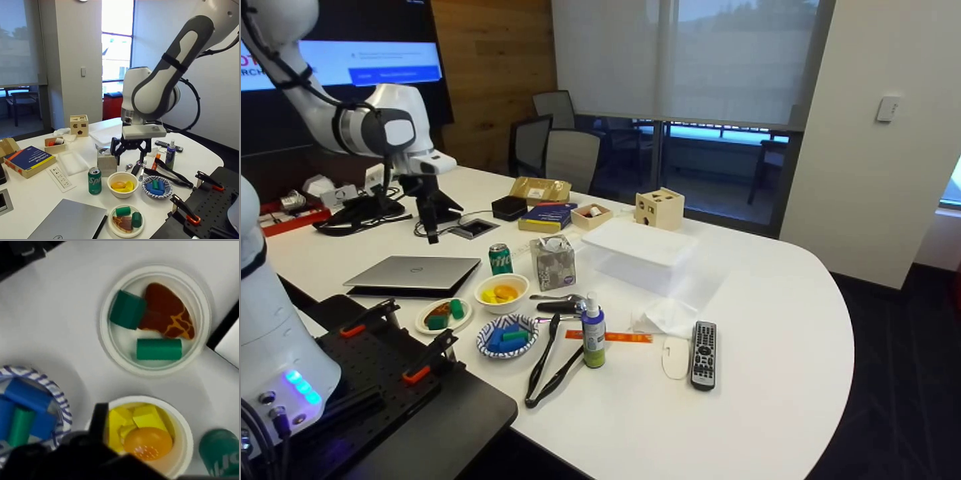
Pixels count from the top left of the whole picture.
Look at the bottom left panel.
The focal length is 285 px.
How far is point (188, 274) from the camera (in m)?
0.384
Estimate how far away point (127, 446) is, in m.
0.408
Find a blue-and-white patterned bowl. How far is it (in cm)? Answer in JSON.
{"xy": [64, 405], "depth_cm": 39.6}
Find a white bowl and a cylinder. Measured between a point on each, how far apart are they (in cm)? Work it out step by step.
White bowl: at (186, 434), depth ≈ 39.3 cm
Cylinder: at (158, 349), depth ≈ 39.3 cm
Difference across the image ≈ 12.4 cm
Depth difference = 39.3 - 39.3 = 0.0 cm
Straight-line distance = √(difference across the image² + depth difference²) = √(12.4² + 0.0²) = 12.4 cm
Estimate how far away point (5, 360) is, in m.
0.407
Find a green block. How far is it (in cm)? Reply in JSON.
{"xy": [21, 427], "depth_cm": 40.5}
